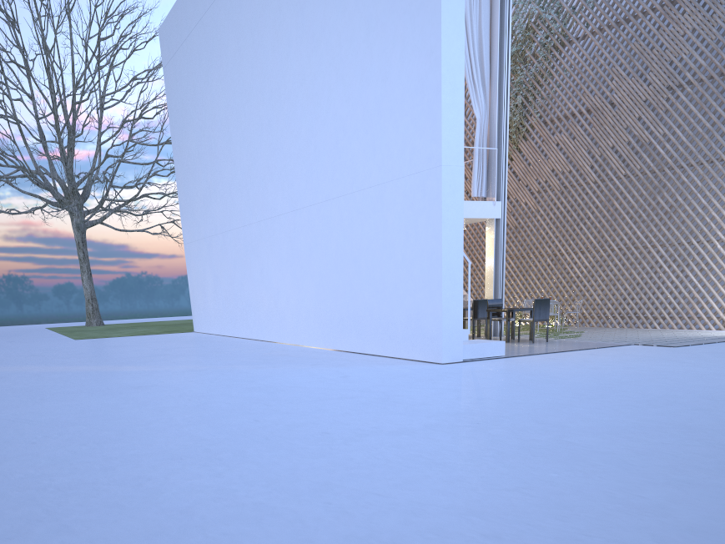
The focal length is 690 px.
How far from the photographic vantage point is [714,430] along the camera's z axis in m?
2.68

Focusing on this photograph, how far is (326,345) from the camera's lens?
7377 millimetres

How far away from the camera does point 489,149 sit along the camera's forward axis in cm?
817

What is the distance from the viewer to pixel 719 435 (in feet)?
8.47

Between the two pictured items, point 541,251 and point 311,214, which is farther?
point 541,251

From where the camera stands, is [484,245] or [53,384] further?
[484,245]

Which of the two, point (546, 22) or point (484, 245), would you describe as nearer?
point (546, 22)

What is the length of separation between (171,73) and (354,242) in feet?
20.7

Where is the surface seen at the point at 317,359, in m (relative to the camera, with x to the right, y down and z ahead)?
(-0.41, 0.75, 6.36)

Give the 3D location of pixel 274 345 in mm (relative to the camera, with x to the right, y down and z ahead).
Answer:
(-1046, 820, 8372)

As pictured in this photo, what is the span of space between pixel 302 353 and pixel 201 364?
1.11m

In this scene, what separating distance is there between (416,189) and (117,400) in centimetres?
281

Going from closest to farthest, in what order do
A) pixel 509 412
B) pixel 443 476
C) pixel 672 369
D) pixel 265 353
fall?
pixel 443 476 → pixel 509 412 → pixel 672 369 → pixel 265 353

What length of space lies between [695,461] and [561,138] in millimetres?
7875

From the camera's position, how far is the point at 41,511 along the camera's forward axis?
1.94 m

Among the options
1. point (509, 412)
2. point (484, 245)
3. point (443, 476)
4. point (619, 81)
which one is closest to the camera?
point (443, 476)

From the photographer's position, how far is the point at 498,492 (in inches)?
76.1

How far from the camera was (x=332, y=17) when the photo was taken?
6989 mm

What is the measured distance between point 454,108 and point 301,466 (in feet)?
12.2

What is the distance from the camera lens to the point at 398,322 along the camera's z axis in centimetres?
606

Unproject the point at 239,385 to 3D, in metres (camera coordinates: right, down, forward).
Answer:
(-0.84, 0.73, 4.73)

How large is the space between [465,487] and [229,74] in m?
8.21

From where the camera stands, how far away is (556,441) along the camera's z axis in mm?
2584
